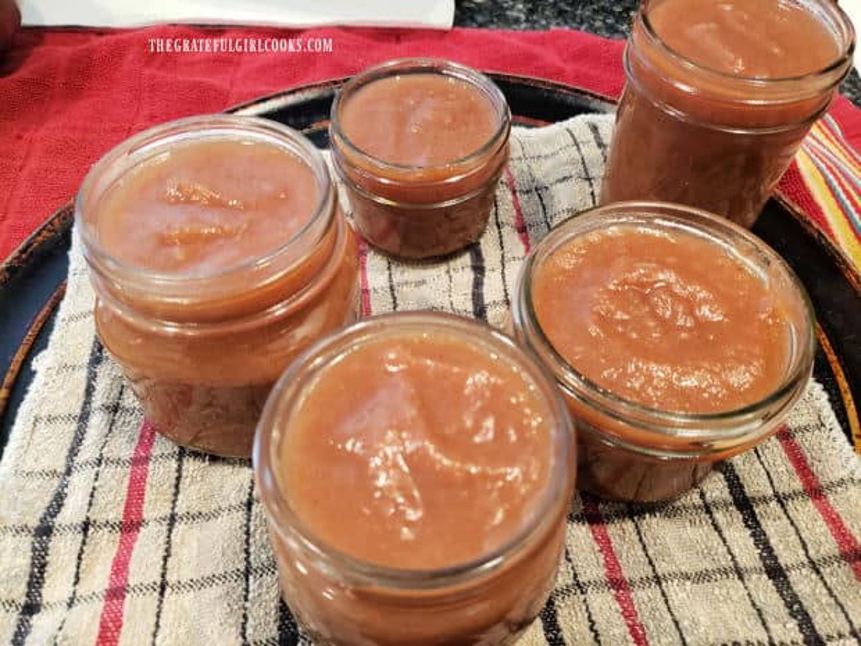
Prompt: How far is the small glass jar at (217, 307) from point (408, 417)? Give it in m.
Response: About 0.060 m.

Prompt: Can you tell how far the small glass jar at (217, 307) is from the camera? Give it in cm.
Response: Around 29.9 cm.

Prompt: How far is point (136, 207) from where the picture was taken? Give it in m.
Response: Around 0.323 m.

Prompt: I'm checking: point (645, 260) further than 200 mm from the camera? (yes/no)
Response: yes

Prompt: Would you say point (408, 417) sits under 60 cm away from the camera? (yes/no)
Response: yes

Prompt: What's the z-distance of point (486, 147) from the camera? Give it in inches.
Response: Roughly 14.7 in.

